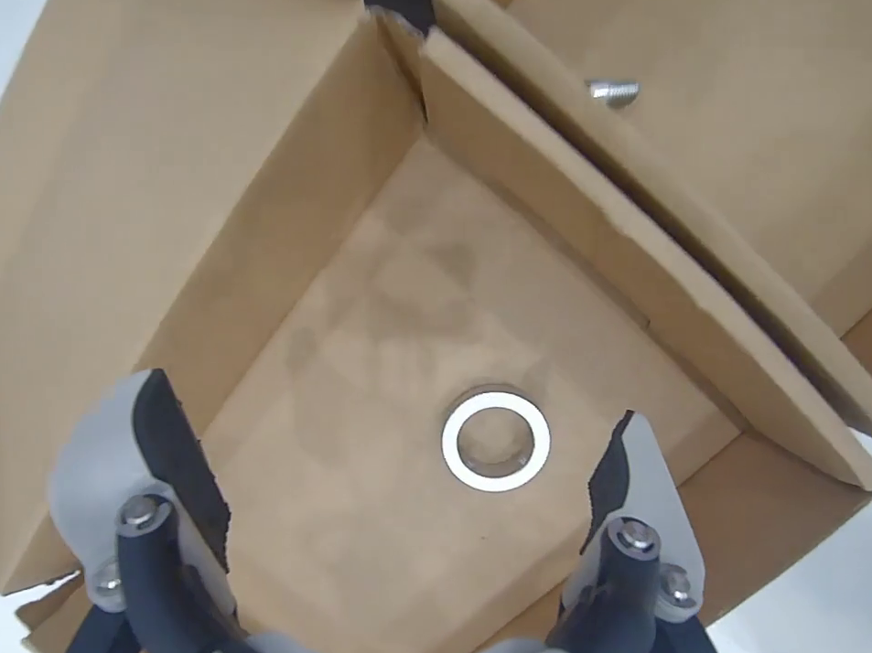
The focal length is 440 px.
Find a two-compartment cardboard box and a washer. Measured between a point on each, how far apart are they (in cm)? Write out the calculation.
Two-compartment cardboard box: at (222, 178), depth ≈ 14.4 cm
Washer: at (483, 400), depth ≈ 19.9 cm
Gap across the image ≈ 12.4 cm
Depth gap = 19.9 - 14.4 = 5.5 cm
Total distance = sqrt(gap across the image^2 + depth gap^2) = sqrt(12.4^2 + 5.5^2) = 13.6 cm
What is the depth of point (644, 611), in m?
0.069
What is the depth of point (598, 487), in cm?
10.4
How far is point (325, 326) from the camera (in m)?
0.213
